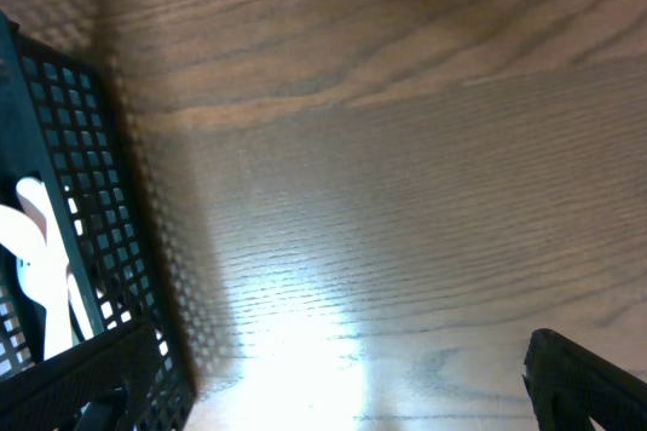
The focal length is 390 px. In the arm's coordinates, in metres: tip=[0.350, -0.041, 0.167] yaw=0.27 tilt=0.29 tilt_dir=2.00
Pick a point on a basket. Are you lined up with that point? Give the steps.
Basket: at (34, 115)
Going straight down, the gripper lands at: (352, 225)
Gap right in the picture ≈ -0.150 m
Gap up in the picture ≈ 0.066 m
Picture right, in the arm's axes = (cos(yaw), sin(yaw)) = (cos(0.27), sin(0.27)) = (0.964, 0.267)
Picture up, in the arm's axes = (-sin(yaw), cos(yaw)) = (-0.267, 0.964)
Move = gap right × picture right + gap up × picture up = -0.150 × (0.964, 0.267) + 0.066 × (-0.267, 0.964) = (-0.162, 0.024) m
New position = tip + move = (0.350, -0.041) + (-0.162, 0.024) = (0.188, -0.017) m
Distance to move = √((-0.162)² + 0.024²) = 0.164 m
Lined up (within 0.02 m)? 0.164 ≥ 0.02, so no
